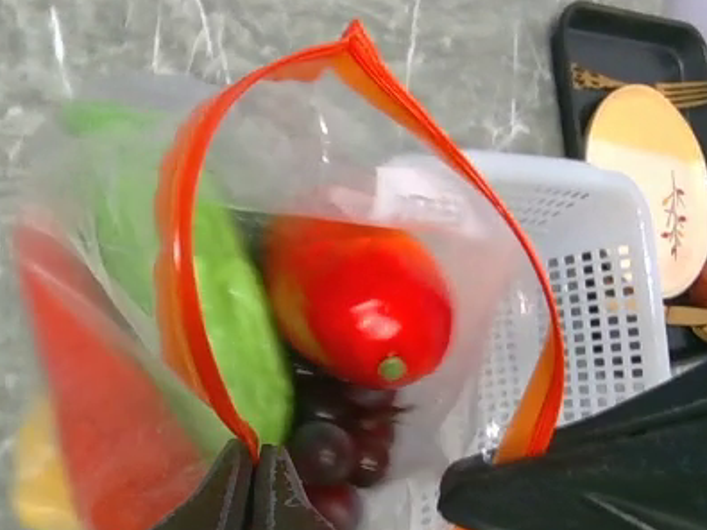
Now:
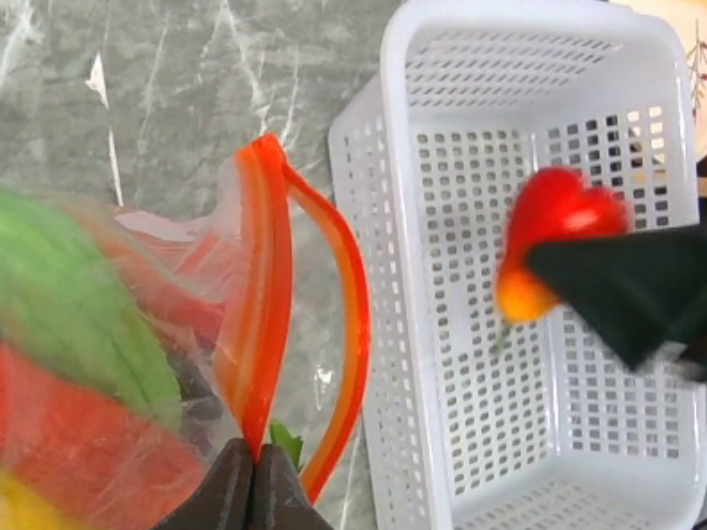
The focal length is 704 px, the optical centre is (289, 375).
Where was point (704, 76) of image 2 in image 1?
[682, 218]
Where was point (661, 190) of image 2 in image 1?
[632, 318]
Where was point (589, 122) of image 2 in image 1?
[567, 257]
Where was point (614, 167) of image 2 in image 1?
[591, 296]
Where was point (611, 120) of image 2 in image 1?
[586, 256]
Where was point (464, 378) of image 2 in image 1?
hidden
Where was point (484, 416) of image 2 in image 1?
hidden
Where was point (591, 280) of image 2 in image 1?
moved
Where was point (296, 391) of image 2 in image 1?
hidden
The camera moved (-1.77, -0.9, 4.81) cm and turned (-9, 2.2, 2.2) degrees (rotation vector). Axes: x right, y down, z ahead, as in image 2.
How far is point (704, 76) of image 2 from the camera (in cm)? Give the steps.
Match in image 1: (682, 218)
Lens distortion: small
Without the rotation = (682, 218) rotated by (9, -2.2, -2.2) degrees = (657, 86)
Disparity in x = 657 - 704 = -47 px
Pixels from centre = 657 - 289 = 368 px
Depth = (focal length * move right - pixels from centre * move ahead) / disparity = (704 * (-1.77) - 368 * 4.81) / (-47) = (-1246.08 - 1770.08) / (-47) = -3016.16 / (-47) = 64.2 cm
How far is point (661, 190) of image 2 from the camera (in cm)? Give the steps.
Match in image 1: (632, 318)
Lens distortion: small
Without the rotation = (632, 318) rotated by (9, -2.2, -2.2) degrees = (603, 193)
Disparity in x = 603 - 661 = -58 px
Pixels from centre = 603 - 289 = 314 px
Depth = (focal length * move right - pixels from centre * move ahead) / disparity = (704 * (-1.77) - 314 * 4.81) / (-58) = (-1246.08 - 1510.34) / (-58) = -2756.42 / (-58) = 47.5 cm
